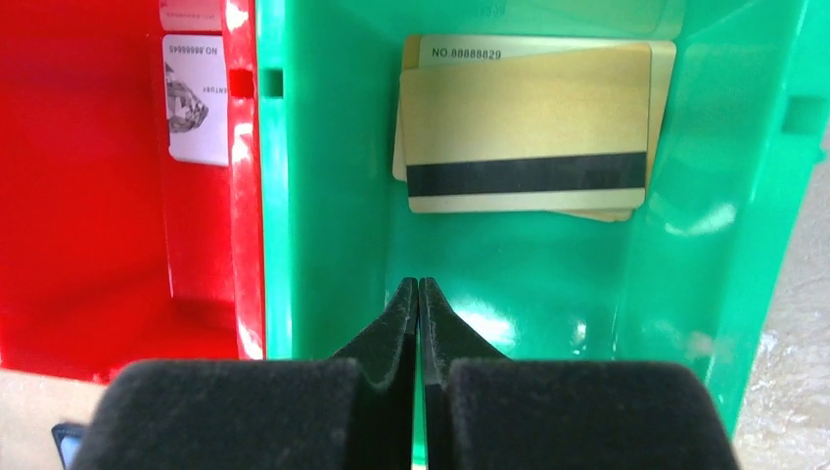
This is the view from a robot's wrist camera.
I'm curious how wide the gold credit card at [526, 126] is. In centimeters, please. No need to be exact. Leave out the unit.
5

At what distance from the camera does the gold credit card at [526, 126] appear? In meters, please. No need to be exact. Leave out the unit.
0.15

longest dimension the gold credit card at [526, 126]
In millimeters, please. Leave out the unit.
86

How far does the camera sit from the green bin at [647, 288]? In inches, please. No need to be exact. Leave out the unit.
6

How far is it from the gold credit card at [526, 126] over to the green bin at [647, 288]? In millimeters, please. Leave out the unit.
71

